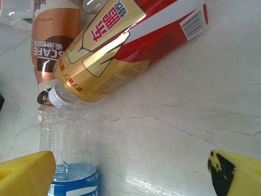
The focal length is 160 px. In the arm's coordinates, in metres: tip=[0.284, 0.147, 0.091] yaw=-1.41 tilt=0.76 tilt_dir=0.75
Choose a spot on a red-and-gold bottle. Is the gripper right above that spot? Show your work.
Red-and-gold bottle: at (118, 45)
Where the gripper would land: (168, 143)
Offset right in the image: about -0.018 m
Offset up in the image: about 0.081 m
Image right, in the arm's axes = (cos(yaw), sin(yaw)) = (cos(-1.41), sin(-1.41)) = (0.160, -0.987)
Image up, in the arm's axes = (-sin(yaw), cos(yaw)) = (0.987, 0.160)
Move = offset right * image right + offset up * image up = -0.018 * (0.160, -0.987) + 0.081 * (0.987, 0.160) = (0.077, 0.031) m
New position = tip + move = (0.284, 0.147) + (0.077, 0.031) = (0.361, 0.178) m
Length of the move = sqrt(0.077^2 + 0.031^2) = 0.083 m
Lined up (within 0.02 m)? 0.083 >= 0.02, so no
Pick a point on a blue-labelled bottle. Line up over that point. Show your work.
Blue-labelled bottle: at (71, 155)
Where the gripper would land: (168, 143)
Offset right in the image: about -0.090 m
Offset up in the image: about -0.013 m
Image right, in the arm's axes = (cos(yaw), sin(yaw)) = (cos(-1.41), sin(-1.41)) = (0.160, -0.987)
Image up, in the arm's axes = (-sin(yaw), cos(yaw)) = (0.987, 0.160)
Move = offset right * image right + offset up * image up = -0.090 * (0.160, -0.987) + (-0.013) * (0.987, 0.160) = (-0.027, 0.087) m
New position = tip + move = (0.284, 0.147) + (-0.027, 0.087) = (0.257, 0.234) m
Length of the move = sqrt((-0.027)^2 + 0.087^2) = 0.091 m
Already lined up (within 0.02 m)? 0.091 >= 0.02, so no
